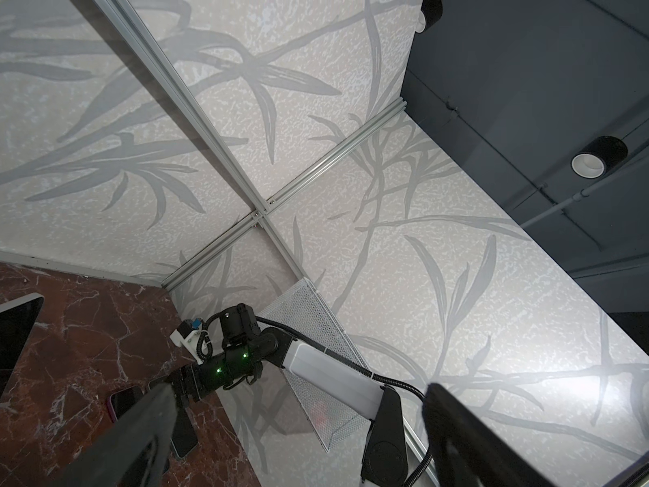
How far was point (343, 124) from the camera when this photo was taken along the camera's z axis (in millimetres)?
830

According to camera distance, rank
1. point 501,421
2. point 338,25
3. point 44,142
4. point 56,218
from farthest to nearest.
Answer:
point 501,421, point 338,25, point 56,218, point 44,142

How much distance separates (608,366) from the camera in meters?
0.731

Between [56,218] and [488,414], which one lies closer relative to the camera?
[56,218]

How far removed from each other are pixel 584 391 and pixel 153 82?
3.602 feet

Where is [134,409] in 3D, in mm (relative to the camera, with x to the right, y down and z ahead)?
(-55, 45, 74)

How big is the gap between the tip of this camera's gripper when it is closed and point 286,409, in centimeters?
76.6

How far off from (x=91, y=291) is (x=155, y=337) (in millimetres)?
172

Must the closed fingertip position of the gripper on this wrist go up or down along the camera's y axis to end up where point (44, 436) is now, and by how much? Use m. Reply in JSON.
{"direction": "down", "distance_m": 0.180}

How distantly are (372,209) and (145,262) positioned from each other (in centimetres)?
67.5

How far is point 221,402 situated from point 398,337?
1.740ft

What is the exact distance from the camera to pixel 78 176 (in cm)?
42.1

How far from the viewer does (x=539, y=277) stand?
2.591 feet

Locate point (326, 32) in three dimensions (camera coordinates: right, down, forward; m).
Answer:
(0.001, -0.388, 0.537)

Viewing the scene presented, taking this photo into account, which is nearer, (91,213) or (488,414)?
(91,213)

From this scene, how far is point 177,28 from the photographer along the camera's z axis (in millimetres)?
364

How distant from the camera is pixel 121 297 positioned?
1.937 ft

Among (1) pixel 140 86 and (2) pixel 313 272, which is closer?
(1) pixel 140 86

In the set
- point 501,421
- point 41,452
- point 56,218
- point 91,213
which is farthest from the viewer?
point 501,421

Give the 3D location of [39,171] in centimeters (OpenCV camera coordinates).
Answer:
(-43.5, -10.3, 37.4)

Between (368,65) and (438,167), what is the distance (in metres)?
0.365

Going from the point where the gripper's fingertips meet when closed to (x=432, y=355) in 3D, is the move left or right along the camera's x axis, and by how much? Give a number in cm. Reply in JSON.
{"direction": "right", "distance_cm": 29.5}

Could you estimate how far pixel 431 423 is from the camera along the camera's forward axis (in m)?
0.092

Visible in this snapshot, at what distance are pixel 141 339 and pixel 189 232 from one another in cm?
28.5

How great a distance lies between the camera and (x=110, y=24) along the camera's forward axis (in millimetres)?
313

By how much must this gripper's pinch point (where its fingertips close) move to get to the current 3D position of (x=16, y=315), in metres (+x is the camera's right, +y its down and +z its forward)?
(-0.269, 0.010, 0.127)

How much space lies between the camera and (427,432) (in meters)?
0.096
